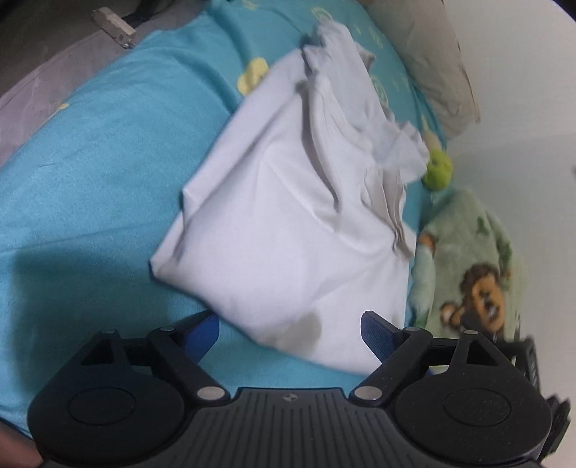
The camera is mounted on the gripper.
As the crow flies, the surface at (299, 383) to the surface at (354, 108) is 31.1 cm.
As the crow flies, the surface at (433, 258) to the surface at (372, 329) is 42.4 cm.
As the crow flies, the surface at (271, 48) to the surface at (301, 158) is 16.3 cm.
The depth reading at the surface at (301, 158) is 20.5 cm.
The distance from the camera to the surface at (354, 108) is 29.8 cm.
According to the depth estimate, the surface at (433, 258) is 47.5 cm from the camera.
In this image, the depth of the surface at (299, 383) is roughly 19.3 cm.
